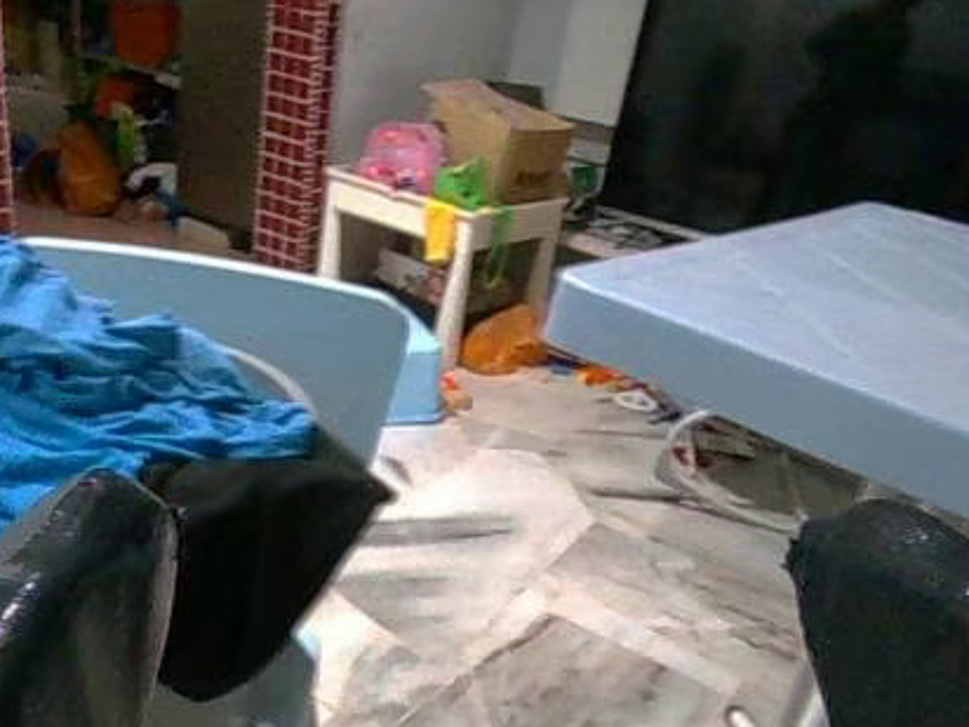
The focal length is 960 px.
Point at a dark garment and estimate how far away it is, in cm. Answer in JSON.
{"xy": [255, 542], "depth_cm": 58.1}
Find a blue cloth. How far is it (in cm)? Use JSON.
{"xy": [19, 401], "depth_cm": 57.6}
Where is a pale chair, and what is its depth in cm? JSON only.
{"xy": [281, 330], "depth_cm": 86.0}
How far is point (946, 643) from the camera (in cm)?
7.5
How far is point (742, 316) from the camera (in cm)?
55.7
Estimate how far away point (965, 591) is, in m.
0.075
